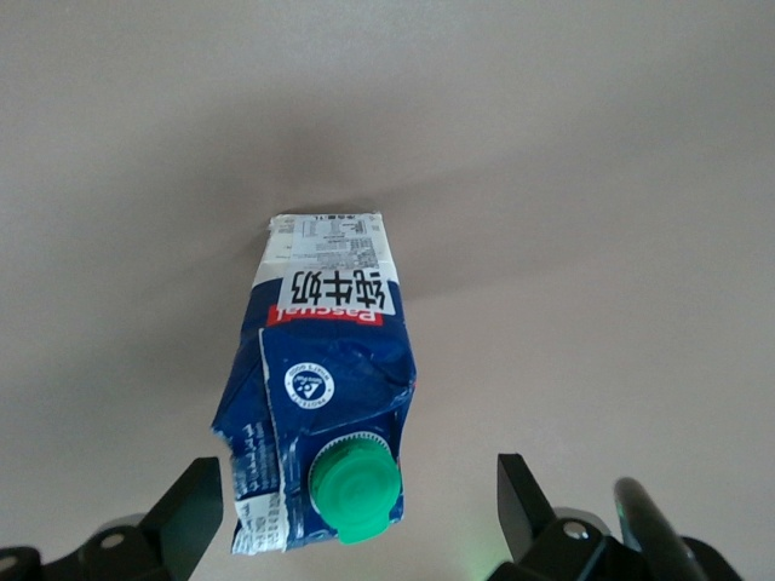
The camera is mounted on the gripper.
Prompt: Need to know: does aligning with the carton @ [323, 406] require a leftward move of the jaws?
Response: yes

